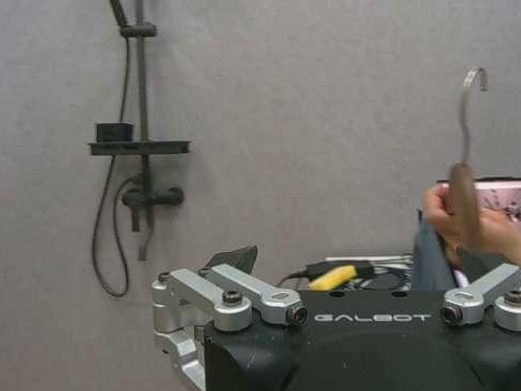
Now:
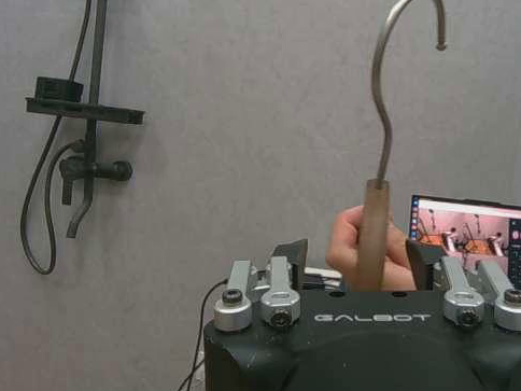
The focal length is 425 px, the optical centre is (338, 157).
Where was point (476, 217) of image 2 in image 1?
[493, 191]
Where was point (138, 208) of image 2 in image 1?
[194, 227]
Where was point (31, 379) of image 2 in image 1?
out of view
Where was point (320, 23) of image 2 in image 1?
[333, 43]
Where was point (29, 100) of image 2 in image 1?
[92, 145]
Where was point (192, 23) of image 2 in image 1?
[220, 58]
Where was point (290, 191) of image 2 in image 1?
[326, 192]
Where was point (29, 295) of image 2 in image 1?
[107, 317]
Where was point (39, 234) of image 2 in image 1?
[108, 262]
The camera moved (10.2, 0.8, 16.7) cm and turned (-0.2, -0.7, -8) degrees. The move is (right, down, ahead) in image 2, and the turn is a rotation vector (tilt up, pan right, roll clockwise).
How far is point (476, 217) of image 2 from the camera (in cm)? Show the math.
In image 1: (493, 191)
Lens distortion: small
Corrected for the turn = (493, 191) rotated by (0.2, 0.7, 8) degrees = (493, 211)
Disparity in x = 493 - 476 = 17 px
Pixels from centre = 493 - 338 = 155 px
Depth = (focal length × move right - pixels from centre × move ahead) / disparity = (425 × 10.2 - 155 × 16.7) / 17 = (4335 - 2588.5) / 17 = 1746.5 / 17 = 102.7 cm
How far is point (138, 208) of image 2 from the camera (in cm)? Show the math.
In image 1: (194, 227)
Lens distortion: small
Corrected for the turn = (194, 227) rotated by (0.2, 0.7, 8) degrees = (192, 205)
Disparity in x = 192 - 138 = 54 px
Pixels from centre = 192 - 338 = -146 px
Depth = (focal length × move right - pixels from centre × move ahead) / disparity = (425 × 10.2 - (-146) × 16.7) / 54 = (4335 - (-2438.2)) / 54 = 6773.2 / 54 = 125.4 cm
